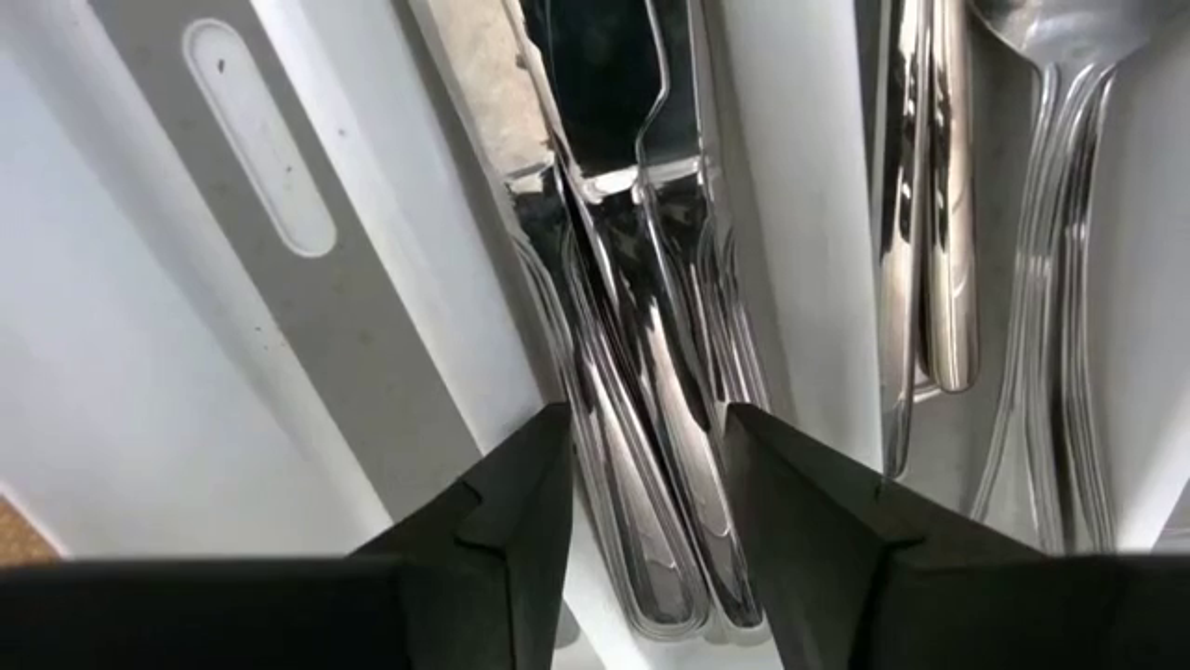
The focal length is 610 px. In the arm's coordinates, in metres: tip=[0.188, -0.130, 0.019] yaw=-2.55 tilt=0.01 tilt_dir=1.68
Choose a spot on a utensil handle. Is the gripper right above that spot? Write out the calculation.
Utensil handle: at (949, 309)
Where the gripper would land: (646, 419)
Error right in the picture ≈ 0.055 m
Error up in the picture ≈ 0.022 m
Picture right, in the arm's axes = (cos(yaw), sin(yaw)) = (cos(-2.55), sin(-2.55)) = (-0.830, -0.558)
Picture up, in the arm's axes = (-sin(yaw), cos(yaw)) = (0.558, -0.830)
Move = error right · picture right + error up · picture up = 0.055 · (-0.830, -0.558) + 0.022 · (0.558, -0.830) = (-0.033, -0.049) m
Goal = tip + move = (0.188, -0.130) + (-0.033, -0.049) = (0.155, -0.179) m
Length of the move = √((-0.033)² + (-0.049)²) = 0.059 m
Lined up (within 0.02 m)? 0.059 ≥ 0.02, so no
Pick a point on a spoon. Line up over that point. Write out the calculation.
Spoon: at (1071, 36)
Where the gripper would land: (646, 419)
Error right in the picture ≈ 0.060 m
Error up in the picture ≈ 0.067 m
Picture right, in the arm's axes = (cos(yaw), sin(yaw)) = (cos(-2.55), sin(-2.55)) = (-0.830, -0.558)
Picture up, in the arm's axes = (-sin(yaw), cos(yaw)) = (0.558, -0.830)
Move = error right · picture right + error up · picture up = 0.060 · (-0.830, -0.558) + 0.067 · (0.558, -0.830) = (-0.012, -0.089) m
Goal = tip + move = (0.188, -0.130) + (-0.012, -0.089) = (0.176, -0.219) m
Length of the move = √((-0.012)² + (-0.089)²) = 0.090 m
Lined up before moving (within 0.02 m)? 0.090 ≥ 0.02, so no
